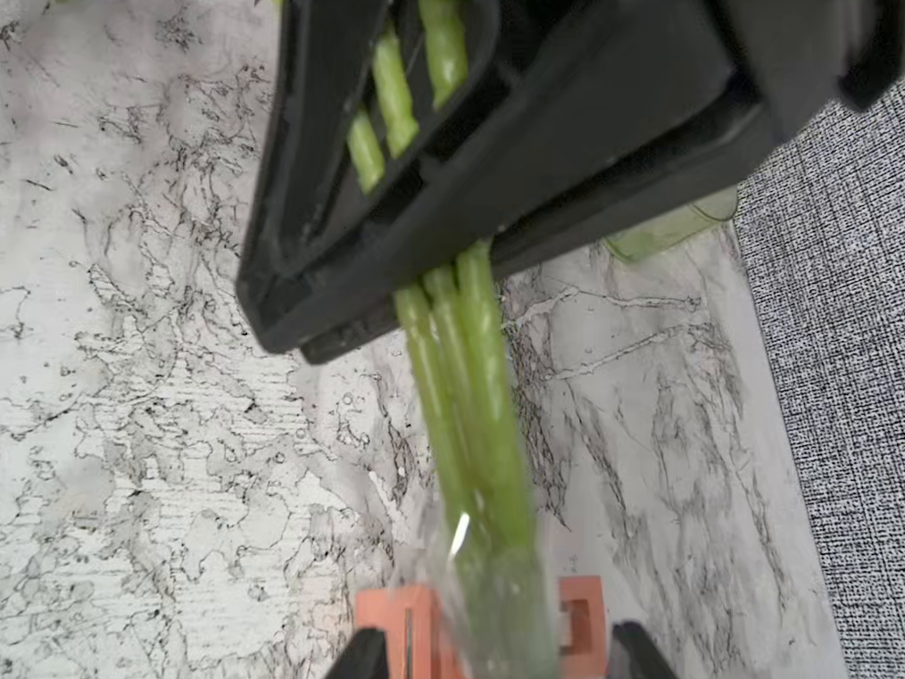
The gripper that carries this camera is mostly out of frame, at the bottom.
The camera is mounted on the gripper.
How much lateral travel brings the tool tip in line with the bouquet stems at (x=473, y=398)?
It's 0.005 meters to the left.
